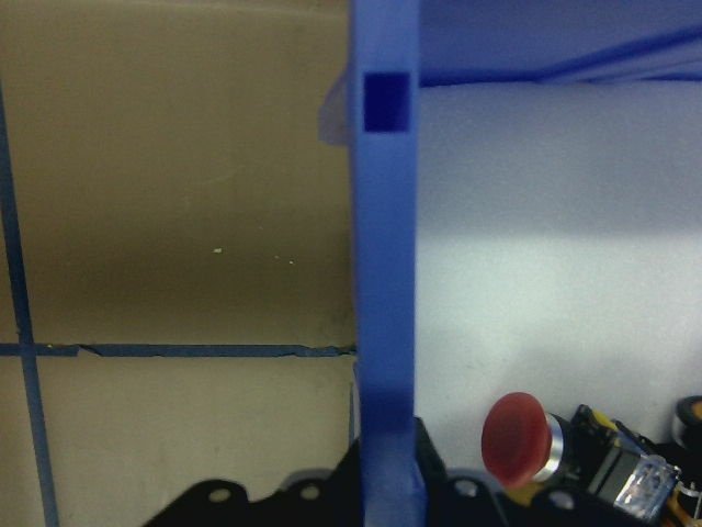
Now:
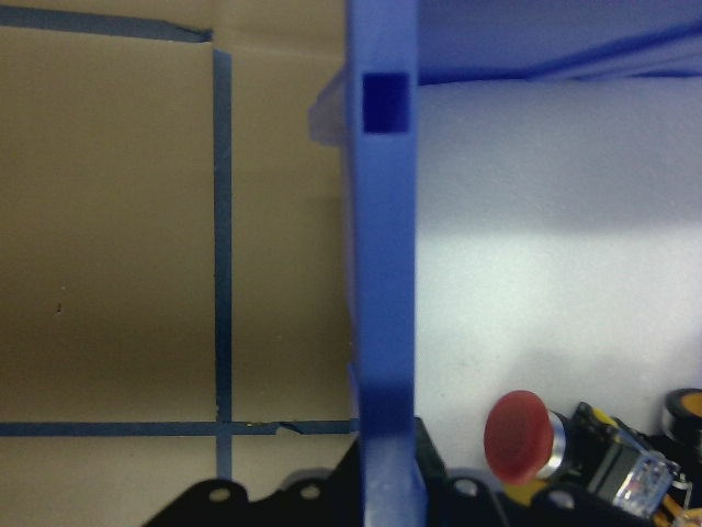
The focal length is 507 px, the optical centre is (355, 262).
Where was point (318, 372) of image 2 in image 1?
[115, 296]
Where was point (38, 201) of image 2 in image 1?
out of view
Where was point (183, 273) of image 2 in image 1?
out of view
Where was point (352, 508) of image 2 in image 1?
on the gripper
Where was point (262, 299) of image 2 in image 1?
[51, 222]
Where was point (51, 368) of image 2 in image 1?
out of view
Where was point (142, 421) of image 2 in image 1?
out of view
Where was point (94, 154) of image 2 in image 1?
out of view
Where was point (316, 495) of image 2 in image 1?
on the gripper
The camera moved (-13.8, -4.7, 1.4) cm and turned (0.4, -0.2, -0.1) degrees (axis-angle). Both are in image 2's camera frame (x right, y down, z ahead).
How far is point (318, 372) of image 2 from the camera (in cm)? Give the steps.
Match in image 1: (115, 296)
Lens distortion: small
Corrected for the turn = (115, 296) rotated by (-0.4, 0.2, 0.1) degrees = (117, 299)
Disparity in x = 117 − 318 = -201 px
Pixels from centre = 117 − 355 = -238 px
Depth = (focal length × move right − pixels from centre × move ahead) ÷ disparity = (507 × (-13.8) − (-238) × 1.4) ÷ (-201) = (-6996.6 − (-333.2)) ÷ (-201) = -6663.4 ÷ (-201) = 33.2 cm
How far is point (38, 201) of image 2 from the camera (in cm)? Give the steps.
Match in image 1: out of view, so can't triangulate
Depth ≈ 28.6 cm
